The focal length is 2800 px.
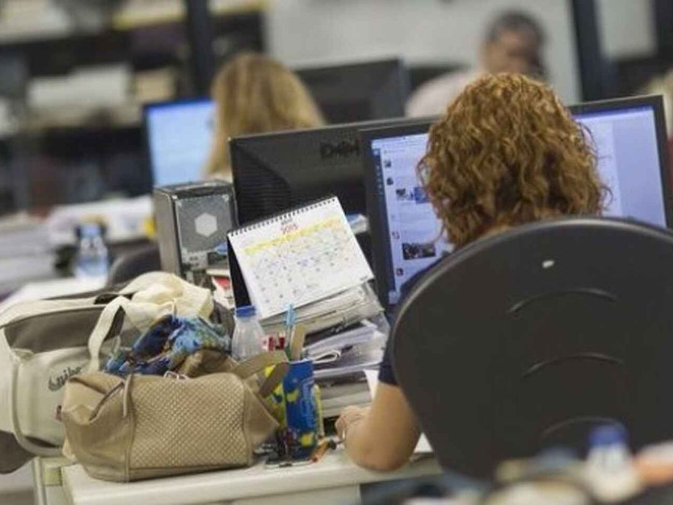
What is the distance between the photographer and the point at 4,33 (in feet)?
40.2

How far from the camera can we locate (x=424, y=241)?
532 centimetres

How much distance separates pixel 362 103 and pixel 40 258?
116cm

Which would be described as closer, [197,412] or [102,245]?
[197,412]

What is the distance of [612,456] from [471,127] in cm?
188

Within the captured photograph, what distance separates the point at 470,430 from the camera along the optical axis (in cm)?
402

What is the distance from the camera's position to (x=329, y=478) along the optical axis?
4.45 metres

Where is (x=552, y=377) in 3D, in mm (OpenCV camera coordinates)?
(308, 178, 3997)

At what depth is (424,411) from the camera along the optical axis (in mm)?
4050

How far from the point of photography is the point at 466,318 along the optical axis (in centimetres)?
396

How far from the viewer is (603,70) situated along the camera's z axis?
1153 centimetres

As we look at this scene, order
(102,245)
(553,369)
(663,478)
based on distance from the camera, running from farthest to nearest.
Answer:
1. (102,245)
2. (553,369)
3. (663,478)

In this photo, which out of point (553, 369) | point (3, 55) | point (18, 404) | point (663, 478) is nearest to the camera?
point (663, 478)

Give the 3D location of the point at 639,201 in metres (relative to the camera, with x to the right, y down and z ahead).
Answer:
(0.58, -0.10, 5.35)

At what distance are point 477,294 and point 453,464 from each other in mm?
278

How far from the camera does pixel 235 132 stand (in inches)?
327

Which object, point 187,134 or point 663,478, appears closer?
point 663,478

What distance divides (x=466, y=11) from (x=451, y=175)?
28.1 ft

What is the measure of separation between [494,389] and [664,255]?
310 millimetres

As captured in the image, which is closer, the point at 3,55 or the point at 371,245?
the point at 371,245

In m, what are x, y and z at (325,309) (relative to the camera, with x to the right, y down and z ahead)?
(-0.02, 0.10, 4.92)

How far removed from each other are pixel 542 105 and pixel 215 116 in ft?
14.5

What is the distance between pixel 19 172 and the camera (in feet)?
40.3
